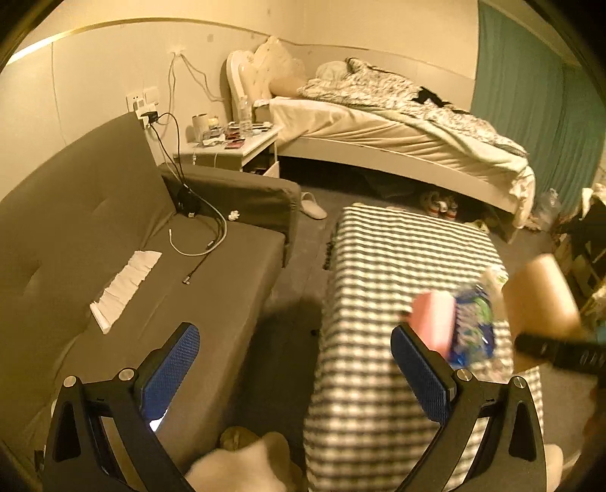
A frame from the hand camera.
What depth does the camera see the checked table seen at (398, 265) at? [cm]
37.7 cm
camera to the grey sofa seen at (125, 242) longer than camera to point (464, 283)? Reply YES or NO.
YES
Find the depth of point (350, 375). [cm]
25.2 cm
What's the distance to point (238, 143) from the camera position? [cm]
91.9 cm
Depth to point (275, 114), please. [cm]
121.4 cm
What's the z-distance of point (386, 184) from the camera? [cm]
156.9 cm
